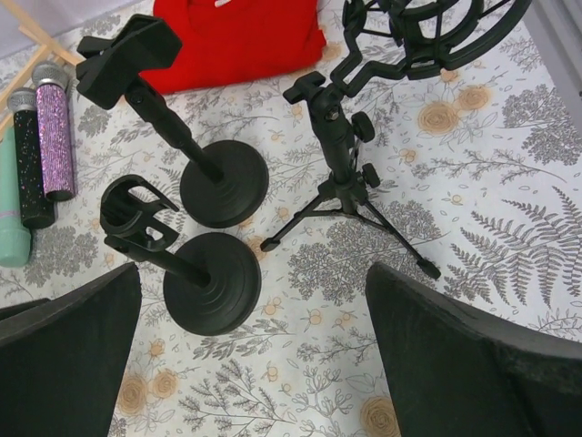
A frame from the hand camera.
grip width for the glittery purple microphone at (48, 75): 1.6 in
straight-line distance the black stand at (212, 282) to the glittery purple microphone at (48, 75): 16.9 in
measured depth of the mint-green microphone at (11, 234): 20.0 in
the black stand at (212, 282) range from camera: 16.3 in
